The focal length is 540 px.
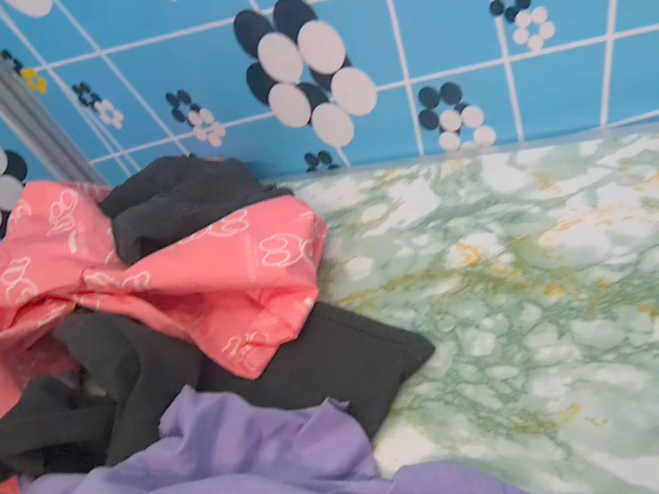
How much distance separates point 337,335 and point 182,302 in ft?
0.55

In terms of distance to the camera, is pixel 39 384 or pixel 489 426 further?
pixel 39 384

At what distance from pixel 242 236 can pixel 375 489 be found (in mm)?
273

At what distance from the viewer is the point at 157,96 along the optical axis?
76.8 cm

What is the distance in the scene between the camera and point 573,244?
424 mm

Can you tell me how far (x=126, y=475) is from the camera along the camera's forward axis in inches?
14.86

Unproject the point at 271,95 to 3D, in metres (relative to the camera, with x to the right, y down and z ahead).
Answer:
(-0.064, -0.172, 0.688)

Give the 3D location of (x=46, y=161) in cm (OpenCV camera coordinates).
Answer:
(-43.5, -12.2, 90.8)

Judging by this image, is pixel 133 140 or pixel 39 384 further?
pixel 133 140

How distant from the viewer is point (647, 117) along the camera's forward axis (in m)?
0.51

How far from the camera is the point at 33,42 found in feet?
2.59

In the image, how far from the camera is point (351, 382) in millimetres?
425

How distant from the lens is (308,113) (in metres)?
0.68

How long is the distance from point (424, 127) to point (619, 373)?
365mm

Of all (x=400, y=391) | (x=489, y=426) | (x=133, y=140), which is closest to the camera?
(x=489, y=426)

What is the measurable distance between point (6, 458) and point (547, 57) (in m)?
0.57

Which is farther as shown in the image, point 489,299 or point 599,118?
point 599,118

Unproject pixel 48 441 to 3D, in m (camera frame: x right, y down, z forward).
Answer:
(-0.211, 0.141, 0.427)

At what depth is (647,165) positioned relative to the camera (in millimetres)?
445

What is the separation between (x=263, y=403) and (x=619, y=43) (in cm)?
43.5

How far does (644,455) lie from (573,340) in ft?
0.29

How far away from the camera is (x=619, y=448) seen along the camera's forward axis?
0.30 m

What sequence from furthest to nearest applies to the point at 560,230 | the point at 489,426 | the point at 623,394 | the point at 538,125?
the point at 538,125 > the point at 560,230 > the point at 489,426 > the point at 623,394
